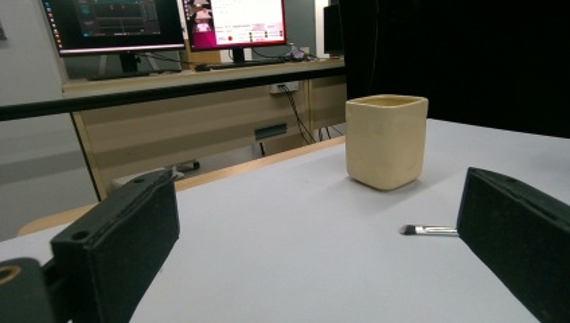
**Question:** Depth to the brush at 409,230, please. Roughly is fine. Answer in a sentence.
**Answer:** I'd say 288mm.

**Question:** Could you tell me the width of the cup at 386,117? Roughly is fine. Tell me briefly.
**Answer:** About 97mm, judging by the image.

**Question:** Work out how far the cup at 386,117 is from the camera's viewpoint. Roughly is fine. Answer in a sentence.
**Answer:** It's roughly 335mm from the lens.

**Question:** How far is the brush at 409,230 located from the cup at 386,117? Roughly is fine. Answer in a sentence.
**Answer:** I'd say 128mm.

